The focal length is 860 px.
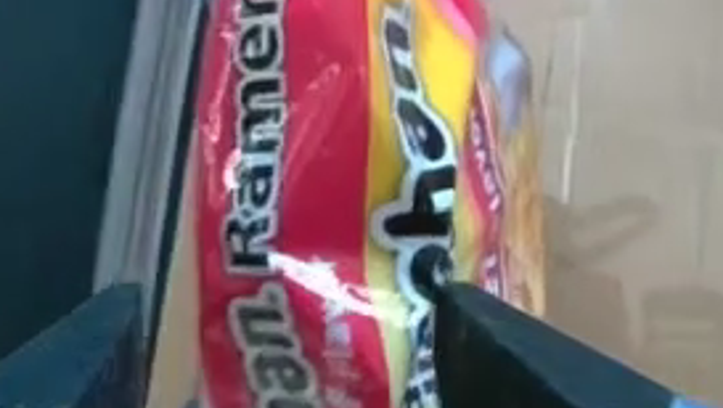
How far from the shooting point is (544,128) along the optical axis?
21.1 centimetres

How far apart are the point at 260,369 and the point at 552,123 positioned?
0.13 m

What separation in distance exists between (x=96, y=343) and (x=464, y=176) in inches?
2.19

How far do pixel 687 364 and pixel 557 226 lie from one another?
4.0cm

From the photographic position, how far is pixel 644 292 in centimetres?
20.6

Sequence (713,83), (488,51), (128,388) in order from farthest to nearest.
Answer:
(713,83)
(488,51)
(128,388)

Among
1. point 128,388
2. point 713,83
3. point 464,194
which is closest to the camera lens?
point 128,388

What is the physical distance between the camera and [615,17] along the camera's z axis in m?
0.21

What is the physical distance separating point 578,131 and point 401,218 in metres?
0.12

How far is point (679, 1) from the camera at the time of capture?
0.21 metres

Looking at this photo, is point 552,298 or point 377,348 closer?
point 377,348

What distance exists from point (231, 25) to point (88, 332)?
42 mm

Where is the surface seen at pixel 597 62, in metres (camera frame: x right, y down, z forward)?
(0.053, -0.033, 0.210)

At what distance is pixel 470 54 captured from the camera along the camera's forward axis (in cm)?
13.0

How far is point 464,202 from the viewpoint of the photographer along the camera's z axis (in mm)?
117

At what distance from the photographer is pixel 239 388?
0.340 feet

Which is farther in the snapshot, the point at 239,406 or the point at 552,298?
the point at 552,298

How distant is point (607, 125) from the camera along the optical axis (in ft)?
0.69

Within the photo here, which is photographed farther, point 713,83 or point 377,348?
point 713,83

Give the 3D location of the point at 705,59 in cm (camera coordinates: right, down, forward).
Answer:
(7.6, -3.3, 20.7)

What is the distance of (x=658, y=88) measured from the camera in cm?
20.8

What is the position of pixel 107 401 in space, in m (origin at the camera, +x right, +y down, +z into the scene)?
(-0.025, 0.019, 0.080)
